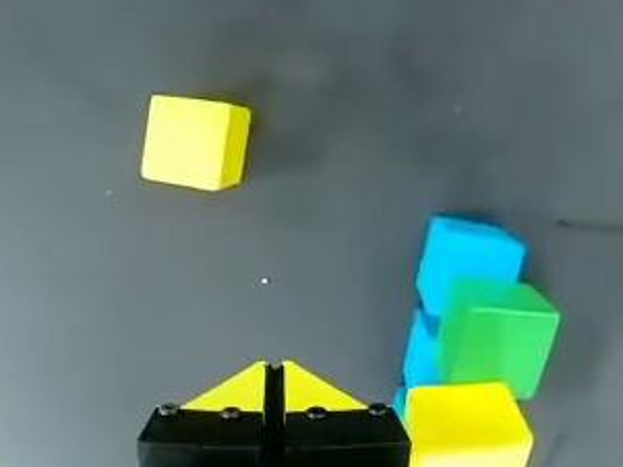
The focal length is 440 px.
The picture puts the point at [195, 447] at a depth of 6.9 cm.
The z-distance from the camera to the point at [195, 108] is 14.0 cm.
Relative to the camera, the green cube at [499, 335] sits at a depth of 11.6 cm.
